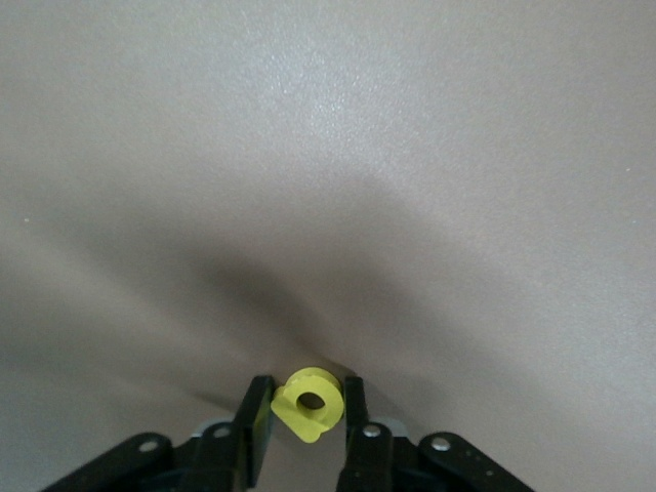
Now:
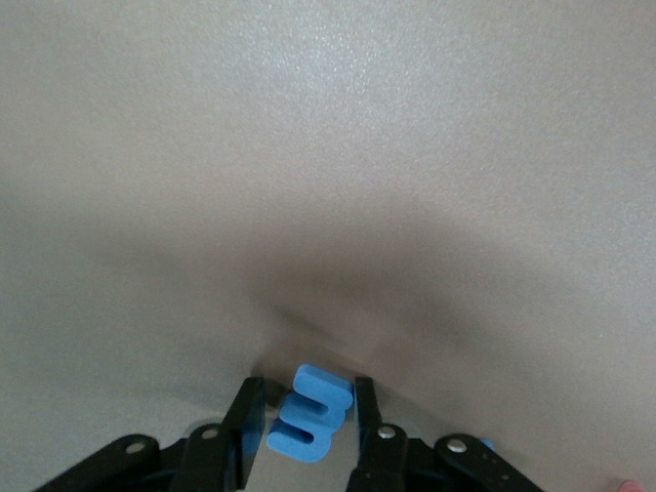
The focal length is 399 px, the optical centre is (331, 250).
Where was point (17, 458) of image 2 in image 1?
out of view
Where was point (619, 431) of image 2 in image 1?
out of view
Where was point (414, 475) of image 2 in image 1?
on the gripper
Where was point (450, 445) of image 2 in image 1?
on the gripper
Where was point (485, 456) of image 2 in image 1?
on the gripper
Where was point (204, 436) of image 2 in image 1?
on the gripper
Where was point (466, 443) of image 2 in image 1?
on the gripper
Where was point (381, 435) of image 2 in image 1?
on the gripper
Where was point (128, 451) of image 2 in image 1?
on the gripper
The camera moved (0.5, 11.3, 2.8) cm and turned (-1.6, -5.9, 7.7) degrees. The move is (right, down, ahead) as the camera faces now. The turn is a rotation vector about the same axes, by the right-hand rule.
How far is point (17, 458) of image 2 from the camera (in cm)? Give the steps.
In image 1: out of view, so can't triangulate
Depth by eye ~ 16.8 cm
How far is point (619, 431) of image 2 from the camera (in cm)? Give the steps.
In image 1: out of view, so can't triangulate
Depth by eye ~ 15.1 cm
